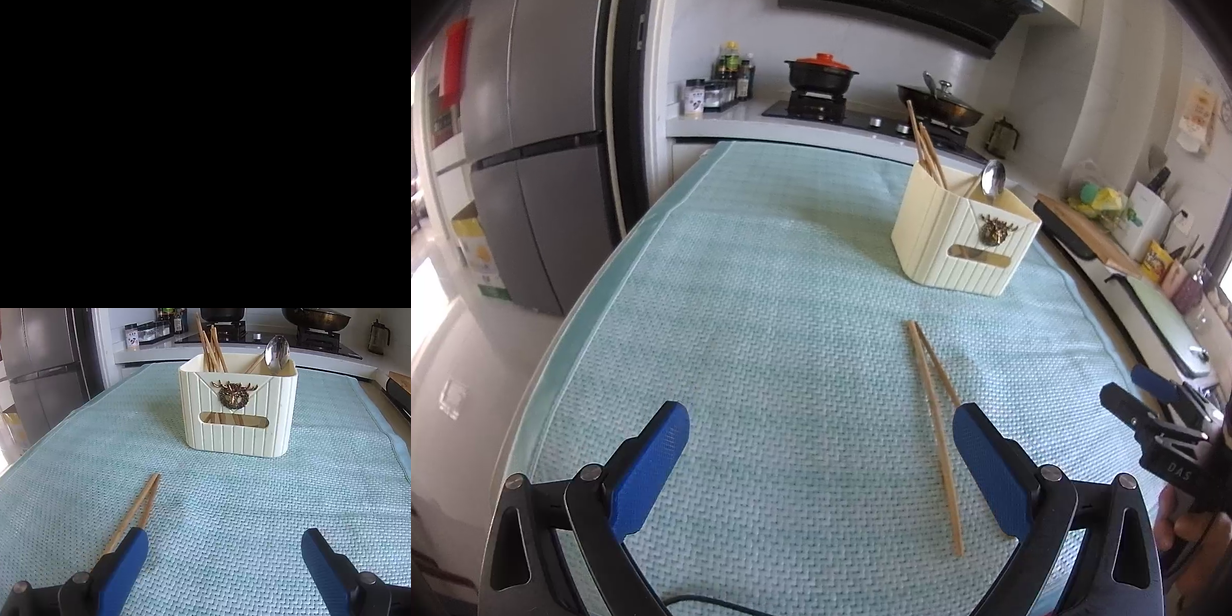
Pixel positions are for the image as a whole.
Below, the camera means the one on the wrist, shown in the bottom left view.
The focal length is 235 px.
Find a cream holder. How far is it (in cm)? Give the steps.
Location: (239, 414)
Endpoints: (181, 397), (292, 409)
Span in the image = √((292 − 181)² + (409 − 397)²) = 112 px
Actual span ≈ 15.2 cm
Distance from the camera = focal length × actual span ÷ span in the image = 235 × 15.2 ÷ 112 = 31.9 cm
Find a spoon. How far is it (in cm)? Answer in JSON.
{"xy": [277, 351], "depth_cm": 34.1}
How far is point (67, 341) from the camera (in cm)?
76.1
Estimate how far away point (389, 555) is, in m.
0.200
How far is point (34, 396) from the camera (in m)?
1.005
